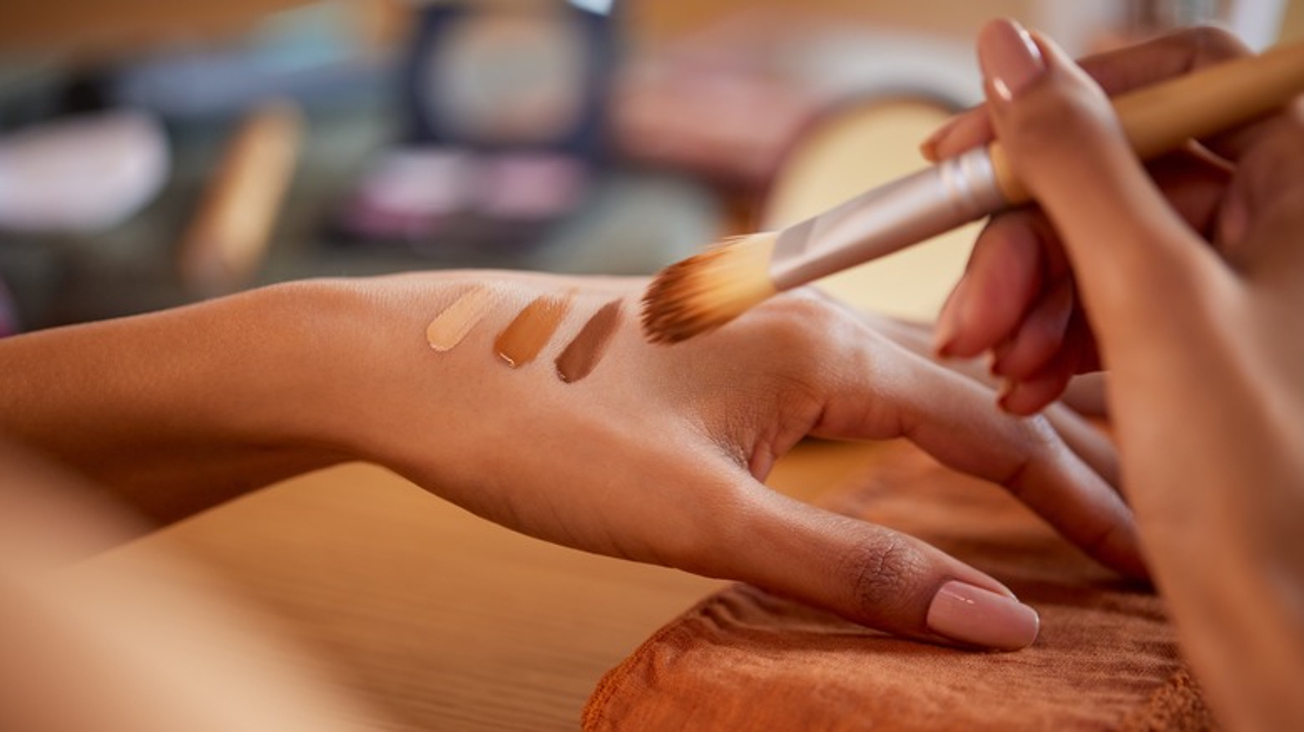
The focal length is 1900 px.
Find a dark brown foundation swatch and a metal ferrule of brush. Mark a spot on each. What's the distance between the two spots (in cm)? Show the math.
Dark brown foundation swatch: at (589, 345), depth ≈ 33.4 cm
Metal ferrule of brush: at (886, 219), depth ≈ 29.1 cm
Difference across the image ≈ 5.1 cm
Depth difference = 33.4 - 29.1 = 4.3 cm
Distance = √(difference across the image² + depth difference²) = √(5.1² + 4.3²) = 6.7 cm
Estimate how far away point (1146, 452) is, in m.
0.246
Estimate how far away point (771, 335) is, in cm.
34.2
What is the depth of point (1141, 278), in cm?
24.6
